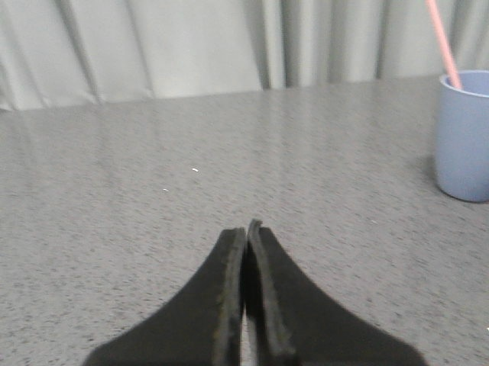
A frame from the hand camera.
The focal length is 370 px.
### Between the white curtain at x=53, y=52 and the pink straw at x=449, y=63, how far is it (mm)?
approximately 562 mm

